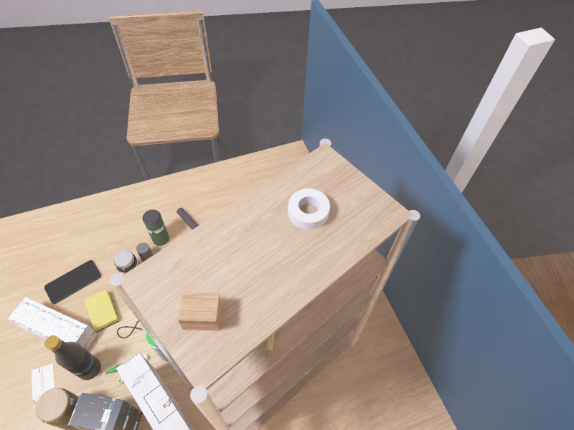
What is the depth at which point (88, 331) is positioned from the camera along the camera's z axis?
1147mm

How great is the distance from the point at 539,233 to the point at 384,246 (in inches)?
63.44

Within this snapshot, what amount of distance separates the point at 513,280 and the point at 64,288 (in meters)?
1.17

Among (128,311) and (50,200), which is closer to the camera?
(128,311)

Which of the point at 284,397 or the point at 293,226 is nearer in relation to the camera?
the point at 293,226

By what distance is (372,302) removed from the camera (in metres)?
0.92

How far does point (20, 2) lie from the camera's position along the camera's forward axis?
313.0cm

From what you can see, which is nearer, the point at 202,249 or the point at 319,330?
the point at 202,249

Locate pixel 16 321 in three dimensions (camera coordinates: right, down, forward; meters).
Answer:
(-0.716, 0.282, 1.133)

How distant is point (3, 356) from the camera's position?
45.47 inches

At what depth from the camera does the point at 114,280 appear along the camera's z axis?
584 millimetres

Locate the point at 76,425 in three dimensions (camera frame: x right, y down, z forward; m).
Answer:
(-0.452, 0.452, 0.919)

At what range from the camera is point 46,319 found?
1137 millimetres

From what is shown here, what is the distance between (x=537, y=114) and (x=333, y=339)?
261.0 cm

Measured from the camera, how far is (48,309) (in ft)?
3.78

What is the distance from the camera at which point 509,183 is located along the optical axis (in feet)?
8.32

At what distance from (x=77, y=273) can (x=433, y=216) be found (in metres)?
1.03
